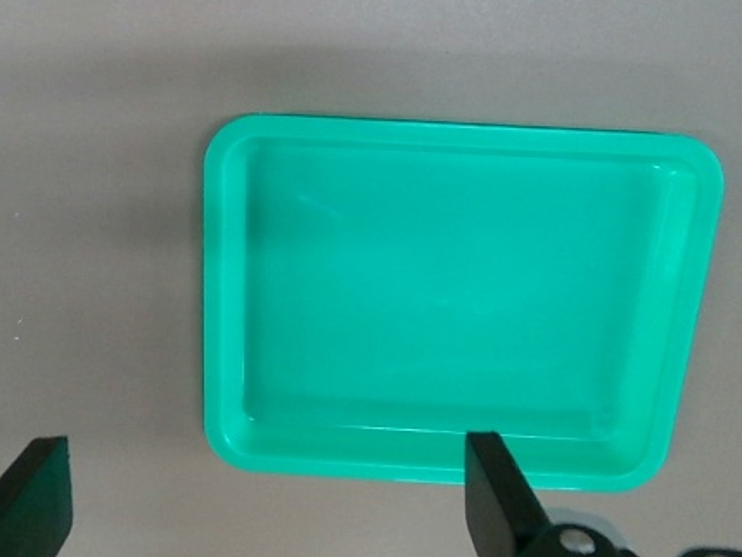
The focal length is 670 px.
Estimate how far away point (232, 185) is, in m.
0.445
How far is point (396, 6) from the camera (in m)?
0.426
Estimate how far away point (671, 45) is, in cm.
42.6
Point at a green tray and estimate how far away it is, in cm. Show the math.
Location: (421, 284)
Endpoints: (204, 291), (696, 314)
Size in pixels = √((696 − 204)² + (314 − 291)²) = 493 px
Actual size ≈ 33.4 cm
Distance = focal length × actual size / size in pixels = 670 × 33.4 / 493 = 45.4 cm
